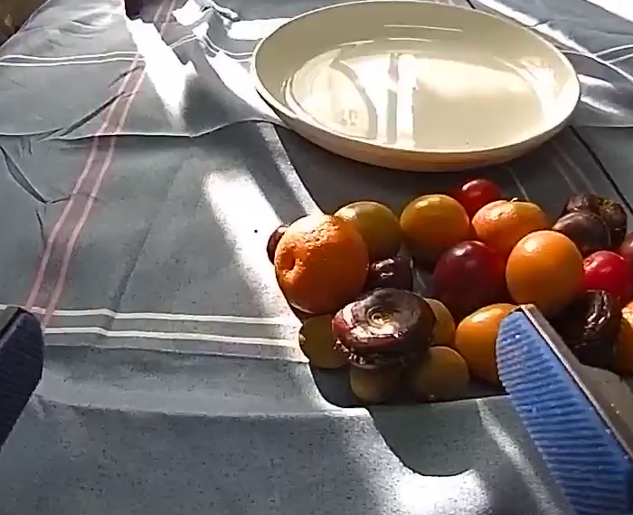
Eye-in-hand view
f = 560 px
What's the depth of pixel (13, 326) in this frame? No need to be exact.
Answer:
4 inches
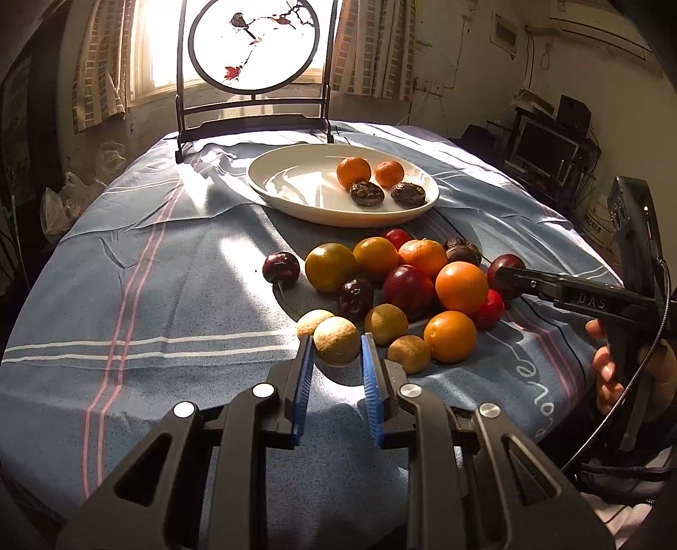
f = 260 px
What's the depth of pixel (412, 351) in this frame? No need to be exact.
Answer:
6 inches
